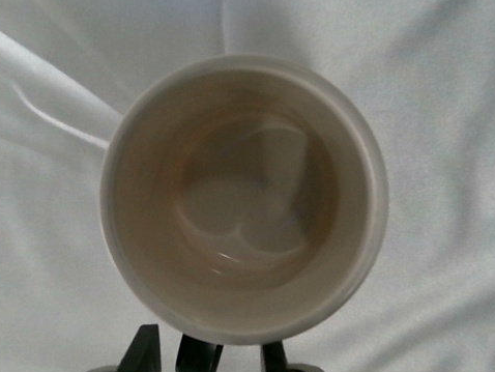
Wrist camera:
Question: i need the depth for the mug seen at column 243, row 196
Answer: 0.208 m

Question: sideways move needed to align with the mug seen at column 243, row 196?
Answer: 0.016 m right

Question: The mug seen at column 243, row 196: does the gripper go up or down in its camera picture to point straight at it?
Answer: Up

